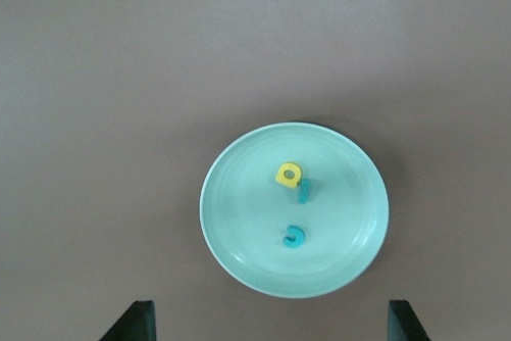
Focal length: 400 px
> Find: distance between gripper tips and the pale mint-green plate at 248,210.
Roughly 0.269 m.
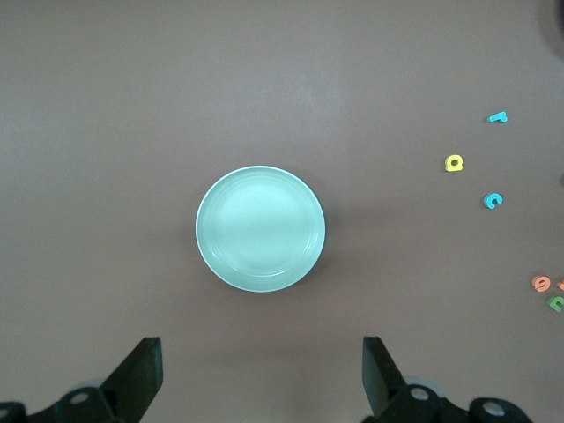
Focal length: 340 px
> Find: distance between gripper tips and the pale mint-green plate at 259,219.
Roughly 0.379 m.
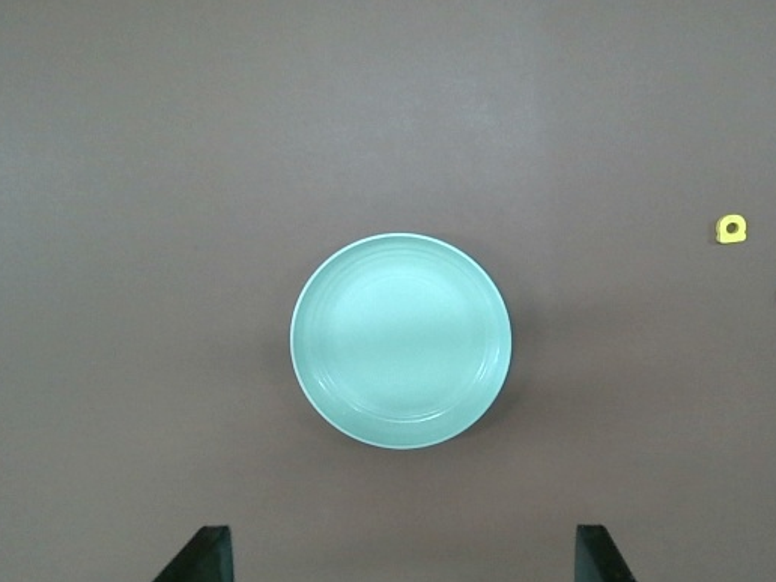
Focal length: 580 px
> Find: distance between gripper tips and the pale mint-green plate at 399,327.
Roughly 0.379 m.
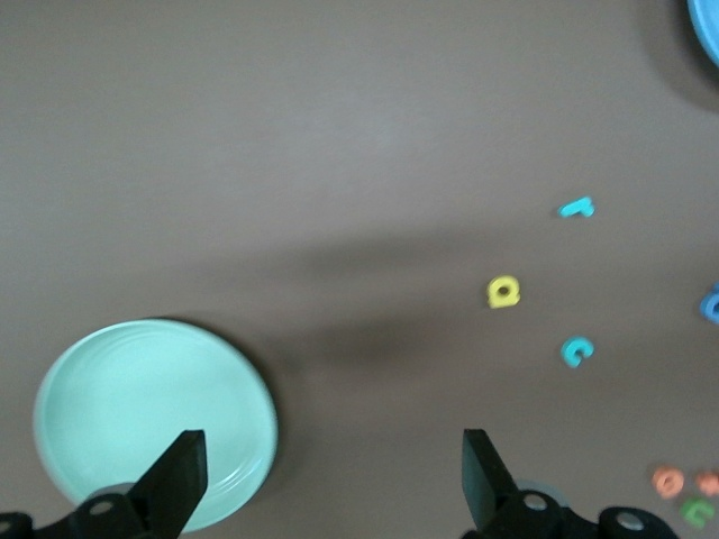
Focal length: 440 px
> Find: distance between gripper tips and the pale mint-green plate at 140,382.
Roughly 0.289 m.
